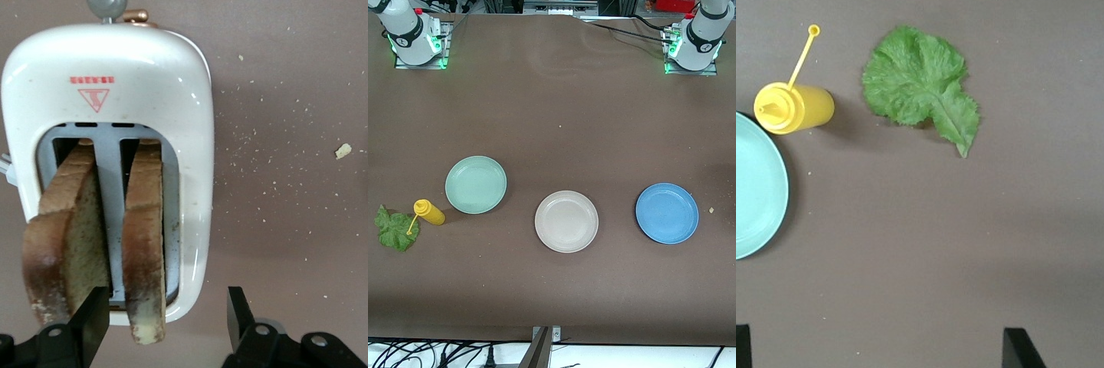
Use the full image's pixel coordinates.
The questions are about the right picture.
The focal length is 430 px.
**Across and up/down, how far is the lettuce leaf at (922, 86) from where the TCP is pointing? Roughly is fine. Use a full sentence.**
You point straight at the lettuce leaf at (922, 86) after moving 0.03 m right and 0.13 m up.

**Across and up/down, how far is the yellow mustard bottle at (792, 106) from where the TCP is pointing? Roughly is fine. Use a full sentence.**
You point straight at the yellow mustard bottle at (792, 106) after moving 0.09 m left and 0.10 m up.

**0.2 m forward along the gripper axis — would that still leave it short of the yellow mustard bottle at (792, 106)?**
Yes

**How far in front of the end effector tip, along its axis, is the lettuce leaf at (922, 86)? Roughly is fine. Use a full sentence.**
The approach-axis offset between the TCP and the lettuce leaf at (922, 86) is 0.37 m.

